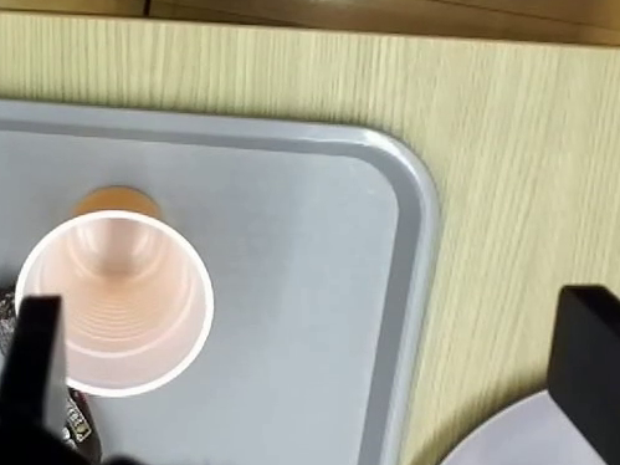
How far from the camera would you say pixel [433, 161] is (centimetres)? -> about 55.5 cm
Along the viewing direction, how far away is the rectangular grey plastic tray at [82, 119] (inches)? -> about 19.4 in
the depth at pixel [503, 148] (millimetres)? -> about 562 mm
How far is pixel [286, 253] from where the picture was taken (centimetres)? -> about 55.1 cm
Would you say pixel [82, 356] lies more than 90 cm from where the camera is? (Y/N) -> N
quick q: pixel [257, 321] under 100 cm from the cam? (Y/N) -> Y
